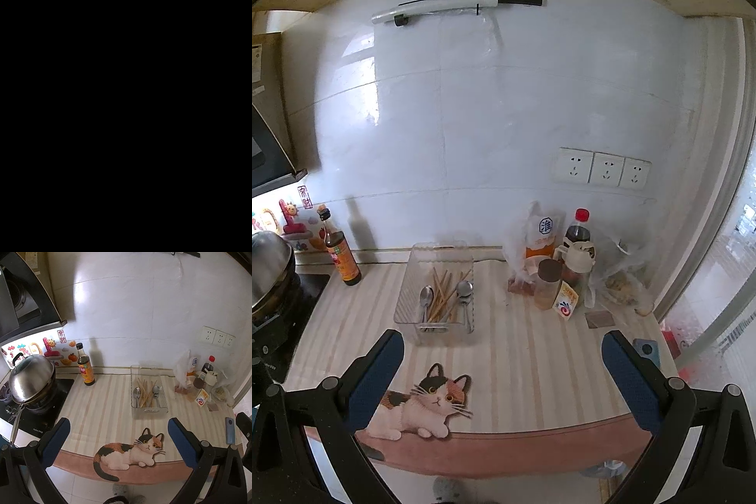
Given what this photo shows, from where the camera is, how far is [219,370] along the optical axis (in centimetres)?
50.0

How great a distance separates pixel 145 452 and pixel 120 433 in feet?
0.424

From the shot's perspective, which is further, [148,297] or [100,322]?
[100,322]

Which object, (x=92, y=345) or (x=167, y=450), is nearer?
(x=167, y=450)

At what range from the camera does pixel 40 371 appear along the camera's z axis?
0.440 m

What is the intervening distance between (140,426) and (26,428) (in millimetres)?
581

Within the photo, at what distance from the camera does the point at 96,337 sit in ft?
1.850

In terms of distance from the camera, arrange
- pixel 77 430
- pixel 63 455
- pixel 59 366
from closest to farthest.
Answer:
pixel 63 455, pixel 77 430, pixel 59 366

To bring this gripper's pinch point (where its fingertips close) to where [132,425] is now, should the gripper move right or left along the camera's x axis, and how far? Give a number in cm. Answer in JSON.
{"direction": "right", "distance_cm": 3.7}

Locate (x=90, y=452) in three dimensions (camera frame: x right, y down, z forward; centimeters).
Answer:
(-13.6, 29.2, 38.2)

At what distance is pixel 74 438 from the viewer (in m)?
0.422

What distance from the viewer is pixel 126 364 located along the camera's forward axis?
2.212ft

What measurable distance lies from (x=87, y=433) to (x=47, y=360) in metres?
0.416

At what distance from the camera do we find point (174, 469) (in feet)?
1.062

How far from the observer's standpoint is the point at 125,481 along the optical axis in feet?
0.997

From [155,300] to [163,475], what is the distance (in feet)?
2.271

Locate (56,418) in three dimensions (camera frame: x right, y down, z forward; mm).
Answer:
(-334, 196, 480)

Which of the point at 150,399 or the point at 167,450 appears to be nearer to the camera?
the point at 167,450

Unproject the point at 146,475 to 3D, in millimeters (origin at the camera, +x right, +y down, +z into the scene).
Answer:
(81, 349, 319)

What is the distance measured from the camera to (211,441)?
383 millimetres

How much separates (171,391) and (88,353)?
495 mm

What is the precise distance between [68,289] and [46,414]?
621 millimetres

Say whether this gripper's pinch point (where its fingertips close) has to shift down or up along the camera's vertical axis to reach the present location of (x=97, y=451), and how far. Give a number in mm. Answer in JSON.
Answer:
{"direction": "down", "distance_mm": 245}

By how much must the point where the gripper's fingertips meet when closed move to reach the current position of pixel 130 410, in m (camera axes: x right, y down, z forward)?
(0.028, 0.107, 0.402)

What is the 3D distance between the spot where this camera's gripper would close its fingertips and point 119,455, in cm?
35.6

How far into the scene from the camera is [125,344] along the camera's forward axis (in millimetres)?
583

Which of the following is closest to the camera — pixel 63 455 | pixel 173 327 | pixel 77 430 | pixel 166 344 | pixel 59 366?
pixel 63 455
